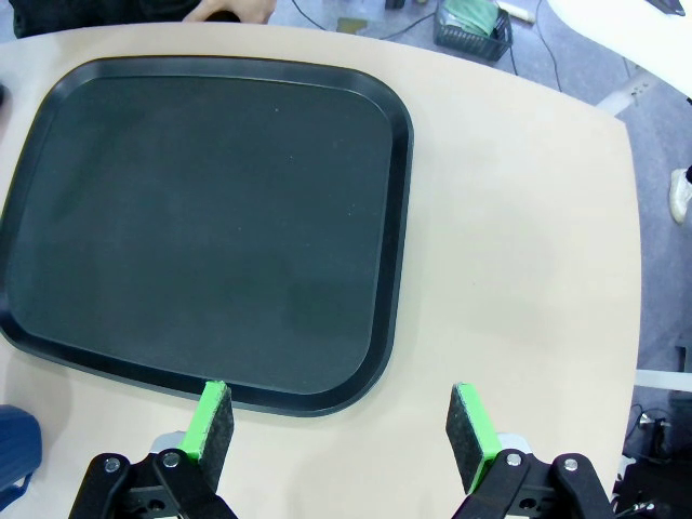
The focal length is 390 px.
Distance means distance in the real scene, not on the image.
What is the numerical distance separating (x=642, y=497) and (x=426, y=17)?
2050 mm

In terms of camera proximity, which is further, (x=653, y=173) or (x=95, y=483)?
(x=653, y=173)

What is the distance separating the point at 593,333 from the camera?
29.4 centimetres

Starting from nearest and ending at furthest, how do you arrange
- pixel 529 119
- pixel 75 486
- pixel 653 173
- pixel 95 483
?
pixel 95 483
pixel 75 486
pixel 529 119
pixel 653 173

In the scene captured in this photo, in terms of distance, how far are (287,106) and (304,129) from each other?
2.6 cm

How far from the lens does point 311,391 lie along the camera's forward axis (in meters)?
0.262

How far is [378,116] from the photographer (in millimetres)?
297

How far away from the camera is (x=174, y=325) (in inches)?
10.21

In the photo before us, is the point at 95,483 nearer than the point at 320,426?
Yes

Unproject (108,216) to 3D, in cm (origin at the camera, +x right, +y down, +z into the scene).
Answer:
(-18.8, -4.2, 26.5)

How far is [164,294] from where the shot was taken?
0.859ft

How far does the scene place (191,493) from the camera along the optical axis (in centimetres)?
7.7

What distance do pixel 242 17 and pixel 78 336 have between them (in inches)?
14.34

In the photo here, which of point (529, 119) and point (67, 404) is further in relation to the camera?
point (529, 119)

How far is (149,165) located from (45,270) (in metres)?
0.126

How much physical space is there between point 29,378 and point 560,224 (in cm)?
47.9

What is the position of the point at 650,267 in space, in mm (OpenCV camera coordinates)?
(1240, -9, 1255)

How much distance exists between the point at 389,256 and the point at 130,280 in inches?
7.62

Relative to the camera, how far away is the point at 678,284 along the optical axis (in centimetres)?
126.1

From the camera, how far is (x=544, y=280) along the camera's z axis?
0.970 ft

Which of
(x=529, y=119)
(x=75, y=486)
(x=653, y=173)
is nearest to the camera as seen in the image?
(x=75, y=486)

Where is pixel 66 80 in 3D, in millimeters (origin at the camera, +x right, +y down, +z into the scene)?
(-267, -180, 269)

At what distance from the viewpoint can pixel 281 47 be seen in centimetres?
30.3
